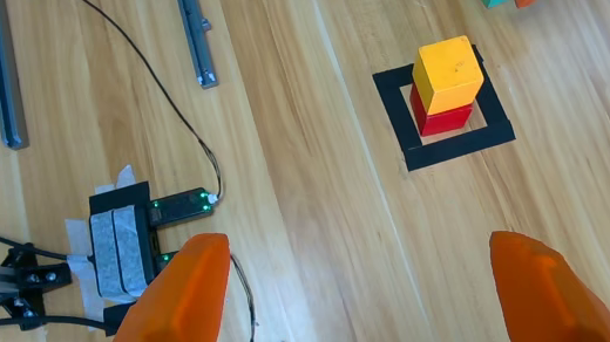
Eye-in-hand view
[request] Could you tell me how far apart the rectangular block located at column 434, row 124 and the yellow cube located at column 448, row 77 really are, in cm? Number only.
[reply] 5.9
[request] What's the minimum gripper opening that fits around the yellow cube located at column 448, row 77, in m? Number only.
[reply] 0.051
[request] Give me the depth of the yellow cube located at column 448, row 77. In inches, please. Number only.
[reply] 13.5
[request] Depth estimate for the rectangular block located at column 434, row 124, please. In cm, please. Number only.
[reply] 39.7
